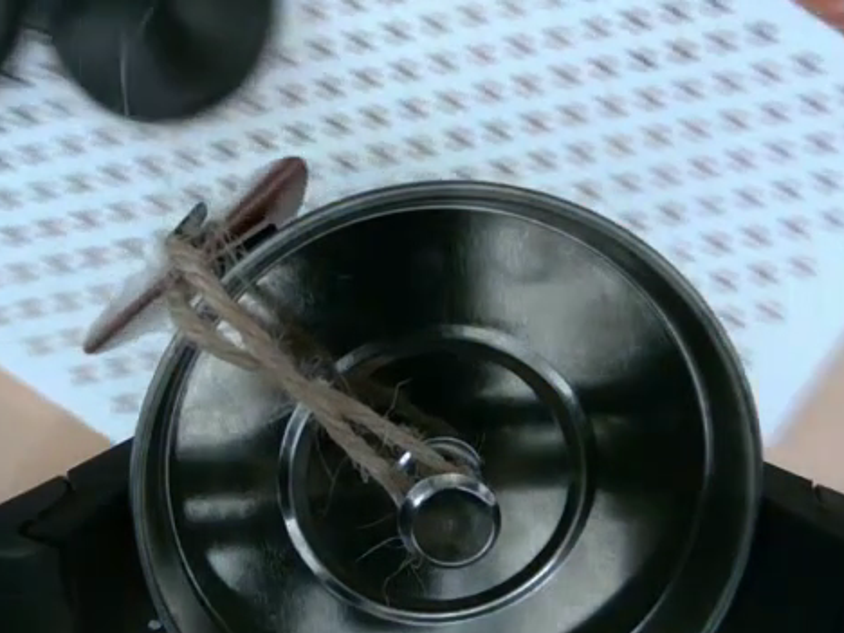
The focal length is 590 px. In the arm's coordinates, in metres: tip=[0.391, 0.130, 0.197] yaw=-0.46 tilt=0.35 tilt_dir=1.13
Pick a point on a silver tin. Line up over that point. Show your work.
Silver tin: pixel (446, 415)
Going straight down, the gripper lands at: (414, 432)
Error right in the picture: about 0.003 m
Error up in the picture: about 0.007 m
Picture right, in the arm's axes = (cos(yaw), sin(yaw)) = (cos(-0.46), sin(-0.46)) = (0.896, -0.444)
Picture up, in the arm's axes = (-sin(yaw), cos(yaw)) = (0.444, 0.896)
Move = error right * picture right + error up * picture up = 0.003 * (0.896, -0.444) + 0.007 * (0.444, 0.896) = (0.006, 0.005) m
Goal = tip + move = (0.391, 0.130) + (0.006, 0.005) = (0.397, 0.135) m
Length of the move = sqrt(0.006^2 + 0.005^2) = 0.008 m
Lined up before moving (within 0.02 m)? 0.008 < 0.02, so yes
